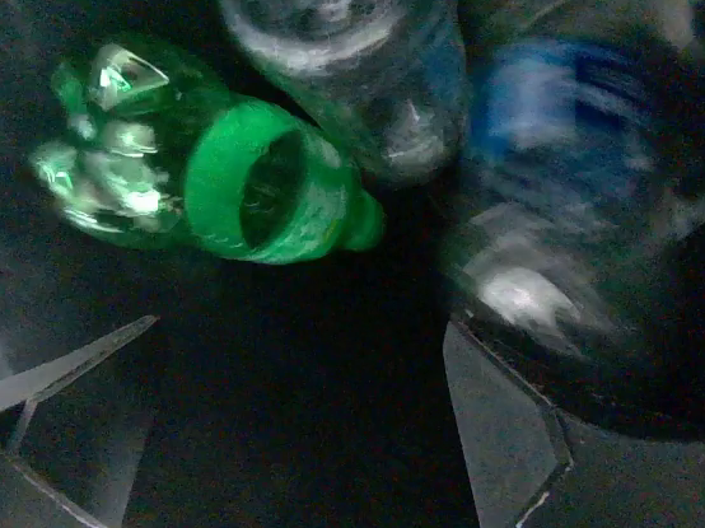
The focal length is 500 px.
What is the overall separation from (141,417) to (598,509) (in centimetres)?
10.7

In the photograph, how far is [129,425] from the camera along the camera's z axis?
0.390 feet

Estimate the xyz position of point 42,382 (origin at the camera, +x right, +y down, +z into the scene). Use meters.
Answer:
(-0.058, 0.022, 0.089)

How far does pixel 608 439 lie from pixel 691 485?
0.013 m

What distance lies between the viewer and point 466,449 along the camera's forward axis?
0.424 feet

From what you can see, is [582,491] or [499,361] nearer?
[582,491]

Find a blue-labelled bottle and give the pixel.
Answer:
[586,154]

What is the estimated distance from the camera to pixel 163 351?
0.479 ft

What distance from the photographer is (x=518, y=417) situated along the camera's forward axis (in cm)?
9.4

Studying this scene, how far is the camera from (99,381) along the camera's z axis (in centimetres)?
10.3

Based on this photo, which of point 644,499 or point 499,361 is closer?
point 644,499

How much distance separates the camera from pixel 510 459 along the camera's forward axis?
98 millimetres

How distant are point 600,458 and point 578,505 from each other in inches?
0.42

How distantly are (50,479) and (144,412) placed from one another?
0.044 meters

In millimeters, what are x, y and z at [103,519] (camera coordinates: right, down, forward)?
(-55, 56, 105)

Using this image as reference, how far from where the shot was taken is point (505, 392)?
0.328 ft

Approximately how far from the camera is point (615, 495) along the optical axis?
0.063 meters

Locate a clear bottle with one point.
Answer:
(344, 40)
